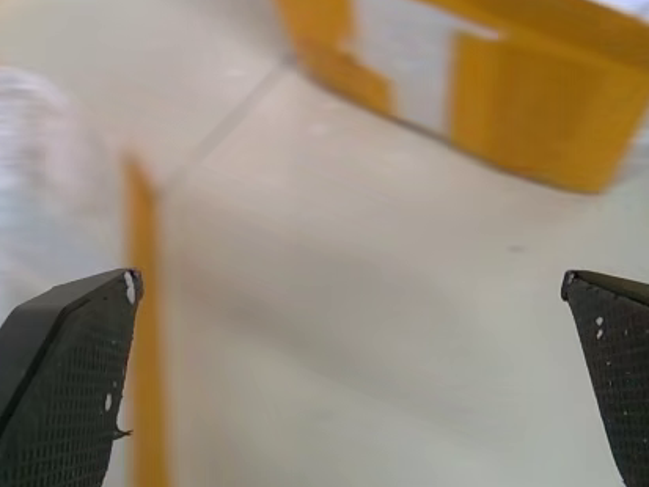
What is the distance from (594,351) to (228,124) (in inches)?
9.29

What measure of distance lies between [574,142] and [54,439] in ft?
0.68

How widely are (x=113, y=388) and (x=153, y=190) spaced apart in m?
0.21

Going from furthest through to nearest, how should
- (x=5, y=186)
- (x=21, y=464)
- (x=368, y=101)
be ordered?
(x=368, y=101) > (x=5, y=186) > (x=21, y=464)

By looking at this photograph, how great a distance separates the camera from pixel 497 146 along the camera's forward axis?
9.98 inches

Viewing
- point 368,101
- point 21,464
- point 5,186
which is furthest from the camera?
point 368,101

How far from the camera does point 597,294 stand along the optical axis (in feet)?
0.32

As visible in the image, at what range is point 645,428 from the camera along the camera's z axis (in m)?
0.08

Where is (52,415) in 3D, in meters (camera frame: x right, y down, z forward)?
(-0.030, 0.019, 0.067)

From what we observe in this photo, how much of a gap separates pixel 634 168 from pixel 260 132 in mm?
162

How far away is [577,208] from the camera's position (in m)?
0.25

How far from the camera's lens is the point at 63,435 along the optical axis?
0.07m

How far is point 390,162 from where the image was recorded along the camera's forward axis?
0.28 meters

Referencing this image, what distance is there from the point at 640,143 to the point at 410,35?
9.0 centimetres

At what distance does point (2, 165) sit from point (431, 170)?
6.61 inches

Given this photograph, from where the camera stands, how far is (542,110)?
0.22 m

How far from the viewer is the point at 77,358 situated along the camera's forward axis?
0.247ft

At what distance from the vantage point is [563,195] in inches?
9.95

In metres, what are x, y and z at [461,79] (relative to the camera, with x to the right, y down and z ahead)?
(0.051, -0.061, 0.232)

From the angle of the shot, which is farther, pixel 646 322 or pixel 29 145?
pixel 29 145

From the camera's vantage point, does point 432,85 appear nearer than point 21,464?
No

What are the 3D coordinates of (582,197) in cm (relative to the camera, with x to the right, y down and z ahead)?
(10.2, -1.8, 25.0)

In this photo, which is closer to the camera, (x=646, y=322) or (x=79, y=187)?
(x=646, y=322)
